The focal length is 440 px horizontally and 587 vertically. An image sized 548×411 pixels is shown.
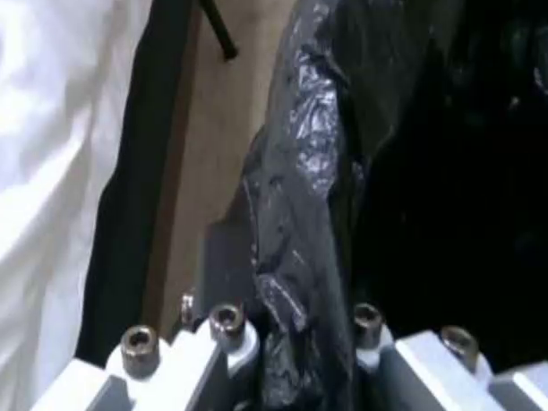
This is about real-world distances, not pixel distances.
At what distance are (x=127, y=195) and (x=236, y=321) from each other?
1.261 ft

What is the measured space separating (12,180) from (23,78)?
58 mm

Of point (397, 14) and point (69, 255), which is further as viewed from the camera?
point (69, 255)

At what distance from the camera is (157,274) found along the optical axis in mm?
762

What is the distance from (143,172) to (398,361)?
0.439 m

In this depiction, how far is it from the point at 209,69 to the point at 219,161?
0.225 m

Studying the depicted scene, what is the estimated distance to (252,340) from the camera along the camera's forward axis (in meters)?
0.096

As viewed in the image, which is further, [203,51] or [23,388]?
[203,51]

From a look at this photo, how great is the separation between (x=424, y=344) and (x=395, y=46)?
66mm

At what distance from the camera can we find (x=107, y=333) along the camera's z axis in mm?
393

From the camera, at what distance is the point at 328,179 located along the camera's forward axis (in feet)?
0.331

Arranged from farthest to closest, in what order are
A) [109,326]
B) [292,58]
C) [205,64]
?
[205,64] > [109,326] > [292,58]

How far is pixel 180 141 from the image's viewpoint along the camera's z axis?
89.8 cm

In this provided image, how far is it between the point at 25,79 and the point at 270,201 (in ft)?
0.846

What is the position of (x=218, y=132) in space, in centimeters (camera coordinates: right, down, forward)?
(-11.3, -11.0, 86.3)

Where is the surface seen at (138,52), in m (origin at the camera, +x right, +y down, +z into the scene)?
(-0.166, -0.140, 0.518)

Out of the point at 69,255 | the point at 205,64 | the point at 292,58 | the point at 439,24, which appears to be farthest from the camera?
the point at 205,64

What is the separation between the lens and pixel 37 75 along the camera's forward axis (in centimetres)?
29.6

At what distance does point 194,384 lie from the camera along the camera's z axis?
3.13 inches

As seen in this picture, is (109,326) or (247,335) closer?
(247,335)

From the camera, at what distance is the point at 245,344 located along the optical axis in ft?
0.312

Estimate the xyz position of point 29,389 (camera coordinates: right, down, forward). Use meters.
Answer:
(-0.159, 0.090, 0.265)

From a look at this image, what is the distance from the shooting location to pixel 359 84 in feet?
0.392
